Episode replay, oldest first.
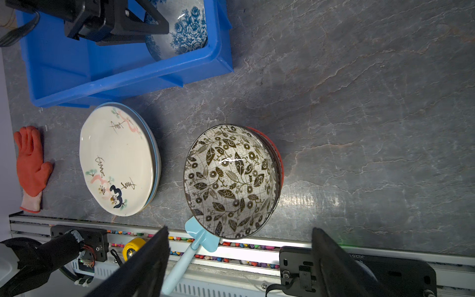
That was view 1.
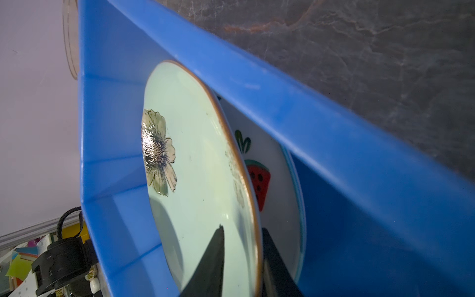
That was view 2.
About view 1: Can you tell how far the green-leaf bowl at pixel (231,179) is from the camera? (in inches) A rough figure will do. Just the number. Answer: 9
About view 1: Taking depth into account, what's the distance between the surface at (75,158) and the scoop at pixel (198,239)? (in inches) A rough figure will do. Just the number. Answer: 15
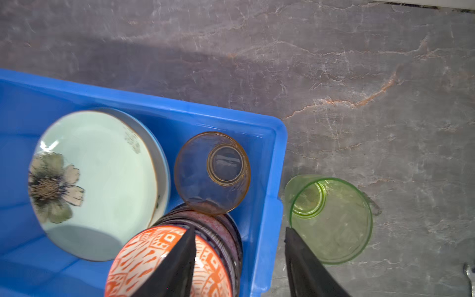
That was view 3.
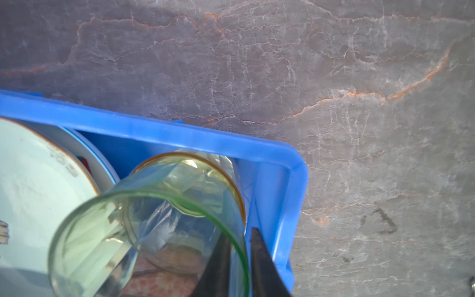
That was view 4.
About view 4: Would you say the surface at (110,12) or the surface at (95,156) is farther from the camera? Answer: surface at (110,12)
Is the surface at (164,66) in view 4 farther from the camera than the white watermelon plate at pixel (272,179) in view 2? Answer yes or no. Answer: yes
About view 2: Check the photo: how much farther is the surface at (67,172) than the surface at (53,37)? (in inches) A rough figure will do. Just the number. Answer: 8
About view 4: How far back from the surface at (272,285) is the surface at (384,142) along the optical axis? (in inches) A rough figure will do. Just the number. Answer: 5
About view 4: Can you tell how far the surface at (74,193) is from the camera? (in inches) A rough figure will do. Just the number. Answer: 6
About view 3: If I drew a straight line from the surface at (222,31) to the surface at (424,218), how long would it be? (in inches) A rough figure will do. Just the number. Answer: 16
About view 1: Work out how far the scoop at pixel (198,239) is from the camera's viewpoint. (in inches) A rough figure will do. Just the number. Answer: 12
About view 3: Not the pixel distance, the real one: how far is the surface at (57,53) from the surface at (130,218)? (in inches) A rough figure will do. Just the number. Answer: 12
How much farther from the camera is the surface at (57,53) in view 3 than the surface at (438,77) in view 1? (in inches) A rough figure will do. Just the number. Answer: 4
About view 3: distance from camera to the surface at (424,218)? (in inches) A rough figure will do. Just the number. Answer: 10
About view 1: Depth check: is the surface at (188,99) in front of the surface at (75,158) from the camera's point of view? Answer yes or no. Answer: yes
